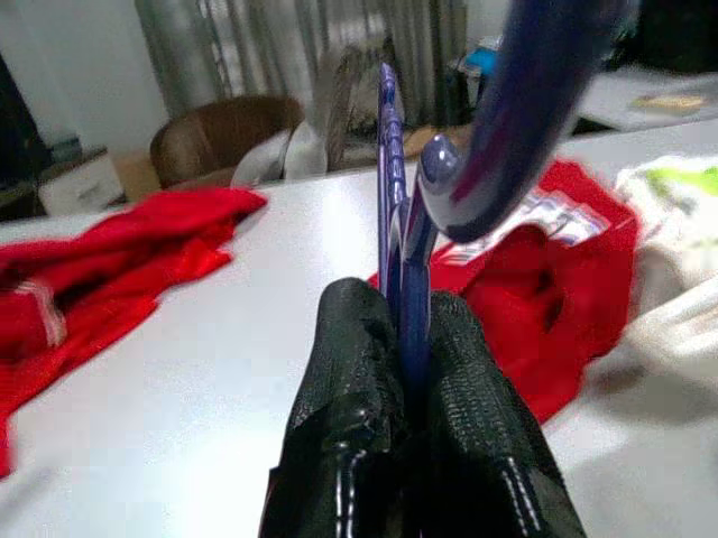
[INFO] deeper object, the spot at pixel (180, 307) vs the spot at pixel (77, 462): The spot at pixel (180, 307).
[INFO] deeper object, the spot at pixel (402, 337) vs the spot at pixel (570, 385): The spot at pixel (570, 385).
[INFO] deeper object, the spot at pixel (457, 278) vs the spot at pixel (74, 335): The spot at pixel (74, 335).
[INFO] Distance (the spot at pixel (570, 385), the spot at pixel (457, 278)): 11.3 centimetres.
